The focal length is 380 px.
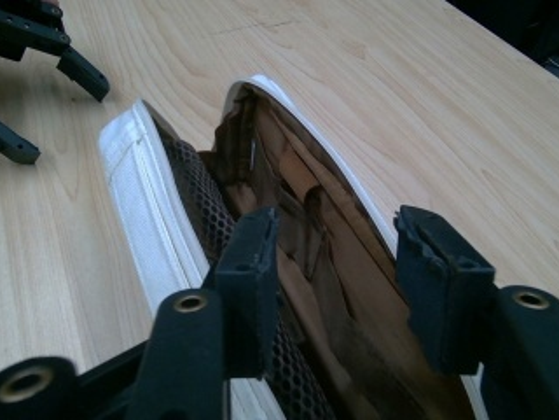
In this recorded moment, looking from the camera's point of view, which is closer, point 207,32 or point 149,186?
point 149,186

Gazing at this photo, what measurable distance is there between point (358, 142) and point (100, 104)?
0.731 ft

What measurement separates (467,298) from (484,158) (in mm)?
285

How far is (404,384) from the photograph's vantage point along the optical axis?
14.2 centimetres

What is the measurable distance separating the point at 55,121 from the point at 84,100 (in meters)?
0.03

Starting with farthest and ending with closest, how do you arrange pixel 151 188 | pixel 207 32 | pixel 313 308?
pixel 207 32 → pixel 313 308 → pixel 151 188

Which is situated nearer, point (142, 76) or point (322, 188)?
point (322, 188)

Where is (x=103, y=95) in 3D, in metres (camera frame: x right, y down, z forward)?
(-0.146, -0.096, 0.328)

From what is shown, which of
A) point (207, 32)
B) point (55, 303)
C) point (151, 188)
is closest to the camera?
point (151, 188)

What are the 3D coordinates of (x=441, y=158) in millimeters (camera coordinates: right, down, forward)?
(135, -43, 308)

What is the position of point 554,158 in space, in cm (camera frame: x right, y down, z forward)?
(24.0, -4.5, 31.3)

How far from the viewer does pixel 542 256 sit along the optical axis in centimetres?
25.4

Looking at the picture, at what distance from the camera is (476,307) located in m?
0.07

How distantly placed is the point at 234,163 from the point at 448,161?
0.583 ft

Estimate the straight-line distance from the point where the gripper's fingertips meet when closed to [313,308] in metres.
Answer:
0.10

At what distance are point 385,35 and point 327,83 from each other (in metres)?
0.12

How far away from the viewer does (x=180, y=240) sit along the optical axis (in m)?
0.14

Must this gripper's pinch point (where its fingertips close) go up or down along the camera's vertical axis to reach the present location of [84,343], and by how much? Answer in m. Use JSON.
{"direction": "down", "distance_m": 0.066}

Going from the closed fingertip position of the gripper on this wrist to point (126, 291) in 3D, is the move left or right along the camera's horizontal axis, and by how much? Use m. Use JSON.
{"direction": "left", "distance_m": 0.107}

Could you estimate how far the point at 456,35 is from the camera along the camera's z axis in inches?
16.89

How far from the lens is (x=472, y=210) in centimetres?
27.6

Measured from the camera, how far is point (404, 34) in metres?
0.42

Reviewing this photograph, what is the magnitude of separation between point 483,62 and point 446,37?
0.178 feet

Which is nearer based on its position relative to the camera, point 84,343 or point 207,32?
point 84,343

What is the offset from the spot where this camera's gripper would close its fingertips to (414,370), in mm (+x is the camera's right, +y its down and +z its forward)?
(30, 49, 16)

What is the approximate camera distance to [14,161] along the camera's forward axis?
280 millimetres

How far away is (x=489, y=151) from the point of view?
12.39 inches
